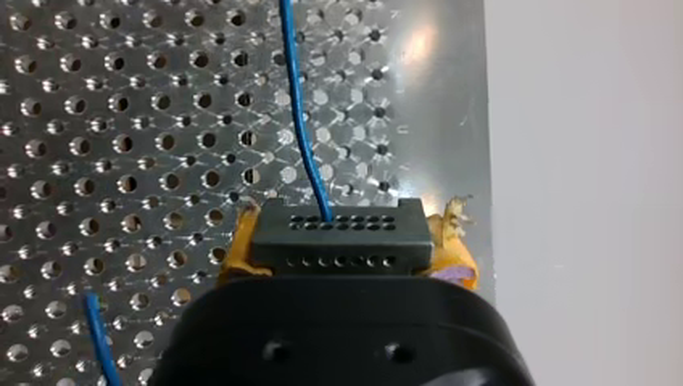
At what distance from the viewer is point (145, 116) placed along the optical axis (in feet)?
0.789

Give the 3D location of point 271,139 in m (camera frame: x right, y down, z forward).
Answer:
(-0.036, -0.031, 0.250)

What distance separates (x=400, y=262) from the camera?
0.364 ft

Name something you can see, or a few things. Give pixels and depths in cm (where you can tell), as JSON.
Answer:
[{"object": "perforated table", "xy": [121, 121], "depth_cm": 23.9}, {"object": "cable", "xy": [302, 121]}, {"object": "connector", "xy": [339, 237], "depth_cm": 11.1}]

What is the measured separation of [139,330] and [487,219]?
19.5 cm

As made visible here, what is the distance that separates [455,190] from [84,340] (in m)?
0.208

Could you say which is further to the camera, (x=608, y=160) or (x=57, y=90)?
(x=608, y=160)

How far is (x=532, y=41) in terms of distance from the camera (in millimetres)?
270

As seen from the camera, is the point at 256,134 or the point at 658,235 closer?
the point at 256,134

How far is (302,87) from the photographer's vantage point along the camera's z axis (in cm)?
25.1

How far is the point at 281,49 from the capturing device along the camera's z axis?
248 mm

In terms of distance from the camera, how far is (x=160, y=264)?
246 millimetres

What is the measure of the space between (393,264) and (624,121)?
236 mm

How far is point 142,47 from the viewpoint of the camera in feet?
0.780

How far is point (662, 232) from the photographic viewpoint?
290 millimetres

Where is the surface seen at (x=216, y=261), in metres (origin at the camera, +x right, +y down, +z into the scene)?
(-0.064, 0.033, 0.251)

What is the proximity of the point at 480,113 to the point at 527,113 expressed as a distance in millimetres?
28
